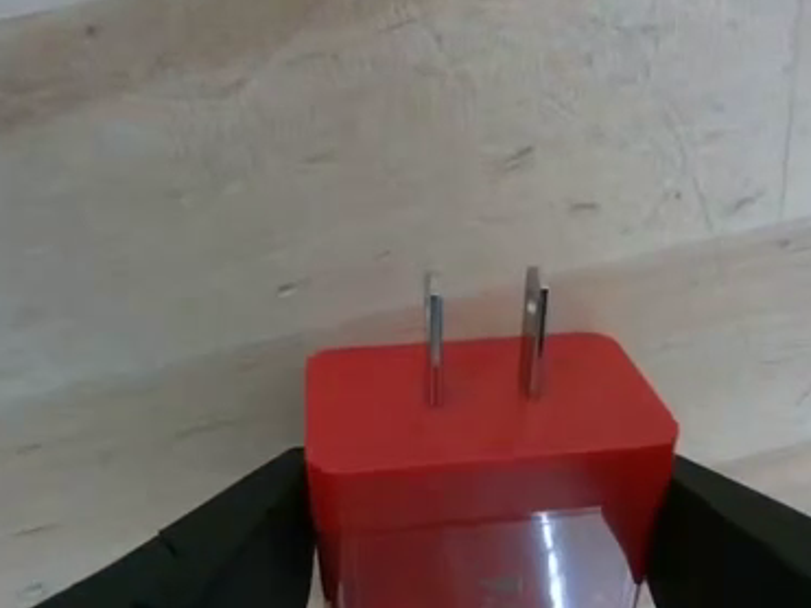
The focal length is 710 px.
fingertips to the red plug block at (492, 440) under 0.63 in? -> no
